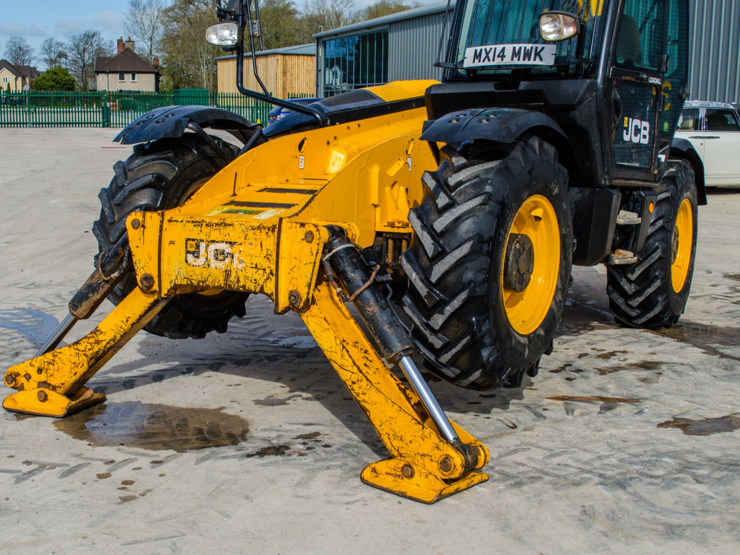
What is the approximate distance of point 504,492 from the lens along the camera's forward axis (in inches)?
143

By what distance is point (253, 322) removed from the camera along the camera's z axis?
6.67m

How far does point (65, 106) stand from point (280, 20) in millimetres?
30561

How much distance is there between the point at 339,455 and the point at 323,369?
1.45 m

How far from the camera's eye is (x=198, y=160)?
206 inches

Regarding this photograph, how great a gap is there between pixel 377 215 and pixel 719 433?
7.08ft

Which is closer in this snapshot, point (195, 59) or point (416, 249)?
point (416, 249)

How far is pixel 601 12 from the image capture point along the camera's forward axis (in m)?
5.26

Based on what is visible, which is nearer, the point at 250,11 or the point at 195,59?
the point at 250,11

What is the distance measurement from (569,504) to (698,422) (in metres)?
1.41

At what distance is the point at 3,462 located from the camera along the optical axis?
3915 mm

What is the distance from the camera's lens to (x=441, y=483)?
3585 millimetres

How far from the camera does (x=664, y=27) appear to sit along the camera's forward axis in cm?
594

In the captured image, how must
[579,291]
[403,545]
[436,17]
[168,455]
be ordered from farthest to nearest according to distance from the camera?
[436,17]
[579,291]
[168,455]
[403,545]

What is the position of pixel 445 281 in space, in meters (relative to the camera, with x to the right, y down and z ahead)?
(0.35, 0.02, 3.98)

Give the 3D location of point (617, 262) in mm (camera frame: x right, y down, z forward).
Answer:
(1741, -108, 6001)

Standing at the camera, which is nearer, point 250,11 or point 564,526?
point 564,526

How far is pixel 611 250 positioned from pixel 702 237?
19.3 ft

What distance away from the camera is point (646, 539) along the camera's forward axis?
3.26 m

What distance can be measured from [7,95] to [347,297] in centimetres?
3843

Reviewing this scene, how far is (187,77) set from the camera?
6678 centimetres

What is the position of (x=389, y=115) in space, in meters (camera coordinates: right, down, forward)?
(0.13, -1.05, 5.52)

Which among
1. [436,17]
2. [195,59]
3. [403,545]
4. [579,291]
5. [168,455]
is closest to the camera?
[403,545]
